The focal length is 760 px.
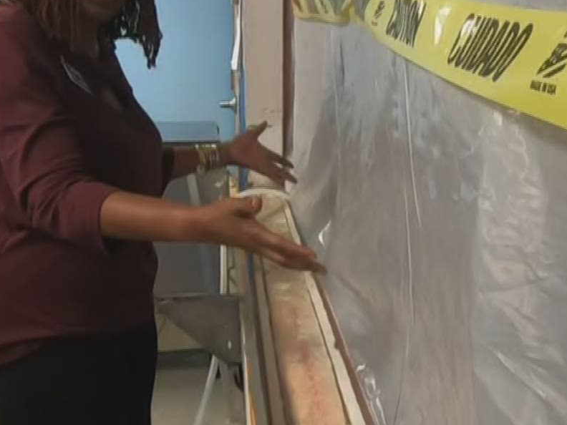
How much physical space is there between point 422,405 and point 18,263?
0.68m

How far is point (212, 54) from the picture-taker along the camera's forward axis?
13.8 feet

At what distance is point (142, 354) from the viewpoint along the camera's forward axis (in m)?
1.30

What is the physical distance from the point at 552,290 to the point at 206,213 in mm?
512

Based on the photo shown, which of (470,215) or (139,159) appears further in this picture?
(139,159)

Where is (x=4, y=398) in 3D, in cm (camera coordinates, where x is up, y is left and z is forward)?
(-27, 39, 115)

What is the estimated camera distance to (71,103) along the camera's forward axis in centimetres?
105

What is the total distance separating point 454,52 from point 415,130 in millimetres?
151

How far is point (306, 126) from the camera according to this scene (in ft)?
5.08

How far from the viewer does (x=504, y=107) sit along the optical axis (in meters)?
0.42

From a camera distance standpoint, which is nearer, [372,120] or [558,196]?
[558,196]

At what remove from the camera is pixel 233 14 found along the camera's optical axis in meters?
3.82

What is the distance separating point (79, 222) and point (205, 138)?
2.23 metres

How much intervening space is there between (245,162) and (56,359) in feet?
1.65

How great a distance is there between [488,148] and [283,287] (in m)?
0.88

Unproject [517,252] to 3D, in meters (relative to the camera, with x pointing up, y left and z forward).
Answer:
(-0.02, -0.13, 0.40)

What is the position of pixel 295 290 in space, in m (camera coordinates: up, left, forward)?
(-0.13, -0.02, 1.29)

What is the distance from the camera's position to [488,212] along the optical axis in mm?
442

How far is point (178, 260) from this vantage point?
9.55 feet

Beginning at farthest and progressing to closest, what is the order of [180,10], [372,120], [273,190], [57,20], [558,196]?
[180,10]
[273,190]
[57,20]
[372,120]
[558,196]

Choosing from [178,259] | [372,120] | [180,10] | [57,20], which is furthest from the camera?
[180,10]

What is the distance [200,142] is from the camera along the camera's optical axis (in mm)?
2951

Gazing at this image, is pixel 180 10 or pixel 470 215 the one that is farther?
pixel 180 10
